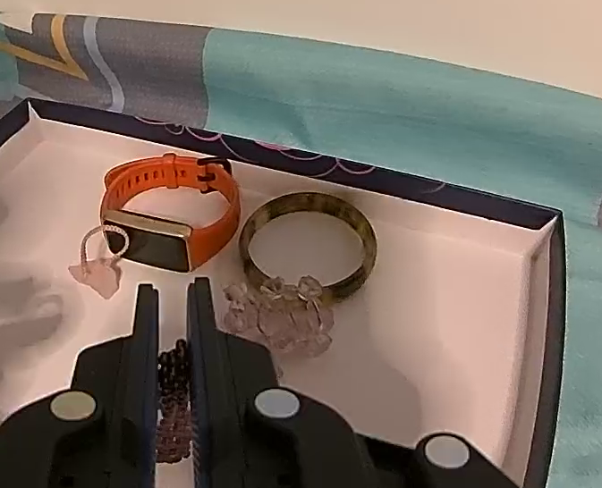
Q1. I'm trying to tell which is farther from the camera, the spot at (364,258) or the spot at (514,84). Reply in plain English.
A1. Seen from the camera, of the spot at (364,258) and the spot at (514,84) the further one is the spot at (514,84).

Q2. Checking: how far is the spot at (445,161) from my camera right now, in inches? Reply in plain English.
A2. The depth of the spot at (445,161) is 12 inches.

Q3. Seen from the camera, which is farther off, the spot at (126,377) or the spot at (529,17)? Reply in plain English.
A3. Of the spot at (126,377) and the spot at (529,17), the one sitting further away is the spot at (529,17).

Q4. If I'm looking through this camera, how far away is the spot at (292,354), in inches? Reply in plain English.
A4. In camera coordinates, the spot at (292,354) has a depth of 9 inches.

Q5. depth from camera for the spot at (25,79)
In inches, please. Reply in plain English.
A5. From the lens, the spot at (25,79) is about 15 inches away.

